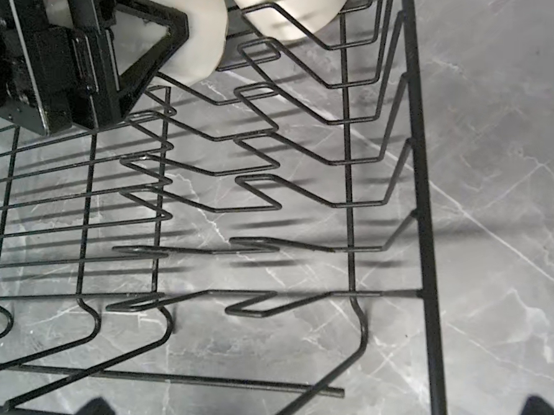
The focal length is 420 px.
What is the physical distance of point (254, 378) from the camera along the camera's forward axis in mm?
288

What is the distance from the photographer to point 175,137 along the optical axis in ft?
1.160

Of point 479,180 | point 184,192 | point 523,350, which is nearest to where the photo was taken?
point 523,350

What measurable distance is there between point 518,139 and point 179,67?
207 millimetres

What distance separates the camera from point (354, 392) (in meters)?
0.256

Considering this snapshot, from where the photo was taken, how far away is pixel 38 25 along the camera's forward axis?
0.178m

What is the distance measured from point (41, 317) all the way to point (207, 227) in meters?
0.185

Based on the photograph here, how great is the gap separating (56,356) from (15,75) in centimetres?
26.3

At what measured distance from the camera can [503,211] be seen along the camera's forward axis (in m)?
0.233

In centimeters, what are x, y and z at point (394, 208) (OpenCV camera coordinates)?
(7.6, 0.0, 26.2)

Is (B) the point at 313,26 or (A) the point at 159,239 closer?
(B) the point at 313,26

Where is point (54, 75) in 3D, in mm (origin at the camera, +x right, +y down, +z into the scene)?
(-96, -54, 185)

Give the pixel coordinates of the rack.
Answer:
(428, 272)

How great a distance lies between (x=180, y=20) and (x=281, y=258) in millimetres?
155

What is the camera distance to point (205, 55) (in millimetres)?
259

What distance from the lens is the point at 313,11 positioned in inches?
10.21

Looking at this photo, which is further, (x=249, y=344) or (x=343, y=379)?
(x=249, y=344)

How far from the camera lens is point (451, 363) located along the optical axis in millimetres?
234
